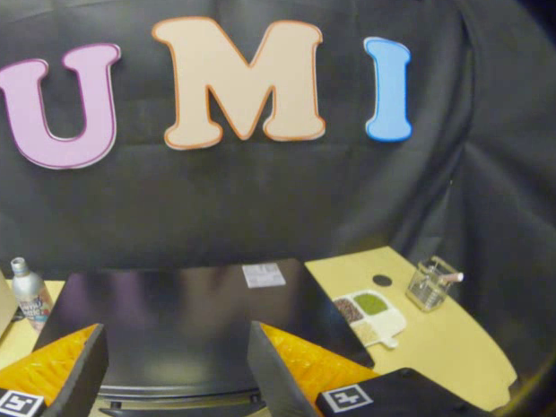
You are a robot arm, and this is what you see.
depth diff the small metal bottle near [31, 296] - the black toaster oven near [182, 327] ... 6.8cm.
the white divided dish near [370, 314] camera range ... 53.2cm.
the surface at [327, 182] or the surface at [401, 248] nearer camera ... The surface at [327, 182].
